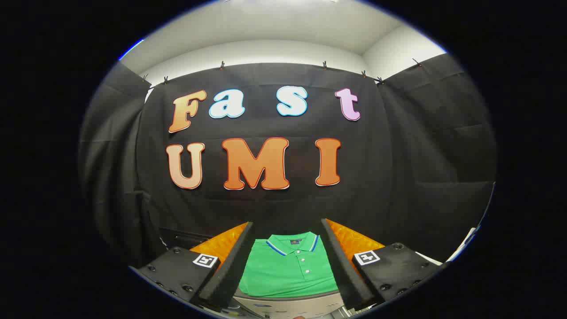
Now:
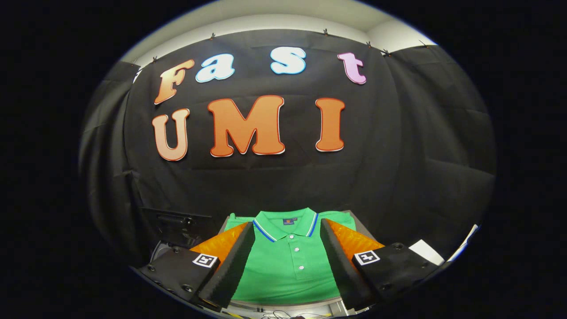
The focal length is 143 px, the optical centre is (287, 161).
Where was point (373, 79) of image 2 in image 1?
[366, 113]
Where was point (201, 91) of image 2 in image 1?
[214, 127]
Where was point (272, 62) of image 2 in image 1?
[278, 103]
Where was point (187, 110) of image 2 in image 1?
[202, 145]
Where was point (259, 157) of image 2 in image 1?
[267, 191]
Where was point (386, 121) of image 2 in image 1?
[378, 152]
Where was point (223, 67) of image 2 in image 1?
[234, 104]
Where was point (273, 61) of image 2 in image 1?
[278, 102]
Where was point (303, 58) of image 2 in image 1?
[304, 99]
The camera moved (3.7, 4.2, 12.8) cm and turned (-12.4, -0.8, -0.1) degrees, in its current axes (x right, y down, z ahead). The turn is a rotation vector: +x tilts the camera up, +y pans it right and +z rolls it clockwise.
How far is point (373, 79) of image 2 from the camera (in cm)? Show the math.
In image 1: (366, 113)
Lens distortion: too large to triangulate
Estimated depth: about 71.7 cm
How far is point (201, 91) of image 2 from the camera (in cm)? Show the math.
In image 1: (214, 127)
Lens distortion: too large to triangulate
Estimated depth: about 57.6 cm
